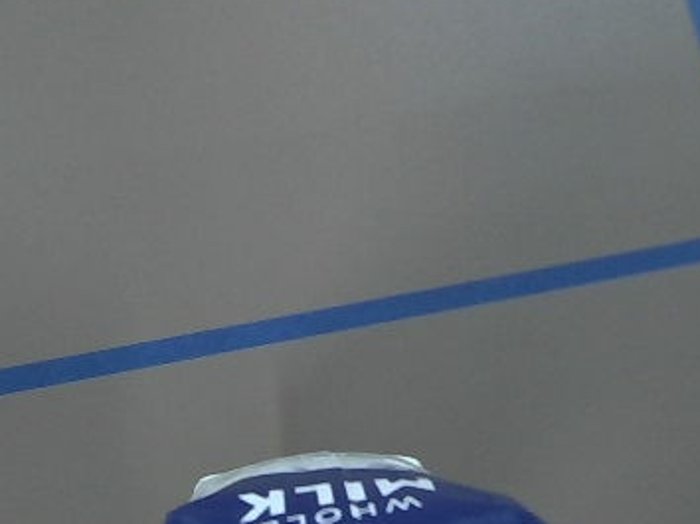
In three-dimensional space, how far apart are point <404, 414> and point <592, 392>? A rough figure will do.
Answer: 78 mm
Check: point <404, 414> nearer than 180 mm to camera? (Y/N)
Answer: N
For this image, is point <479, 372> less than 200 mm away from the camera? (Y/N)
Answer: N
